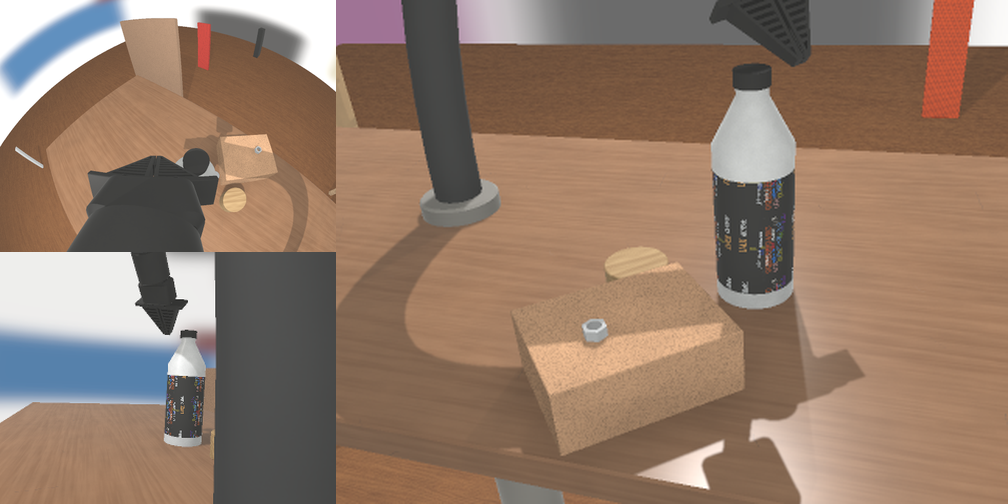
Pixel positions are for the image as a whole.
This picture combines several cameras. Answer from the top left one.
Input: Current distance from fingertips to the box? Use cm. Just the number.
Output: 23.1
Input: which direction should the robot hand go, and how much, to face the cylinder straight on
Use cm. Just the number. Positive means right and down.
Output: [15.4, 13.1]
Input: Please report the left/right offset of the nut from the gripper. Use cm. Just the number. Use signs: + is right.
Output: 23.8
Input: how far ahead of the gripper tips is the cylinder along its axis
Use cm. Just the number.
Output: 7.1
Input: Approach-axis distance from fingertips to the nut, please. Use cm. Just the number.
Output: 12.2
